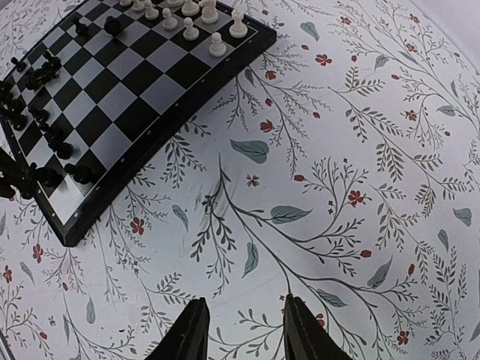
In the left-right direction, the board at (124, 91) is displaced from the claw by 4.3 inches to the left.
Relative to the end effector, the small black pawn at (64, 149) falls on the left.
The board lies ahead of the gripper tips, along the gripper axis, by 6.5 inches.
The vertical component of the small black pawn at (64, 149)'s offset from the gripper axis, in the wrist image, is 1.1 inches up.
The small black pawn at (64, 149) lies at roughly 7.7 inches from the camera.
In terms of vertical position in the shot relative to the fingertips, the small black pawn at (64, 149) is further up.
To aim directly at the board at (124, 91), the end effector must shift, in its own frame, up.
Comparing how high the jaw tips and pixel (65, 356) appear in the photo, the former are higher.
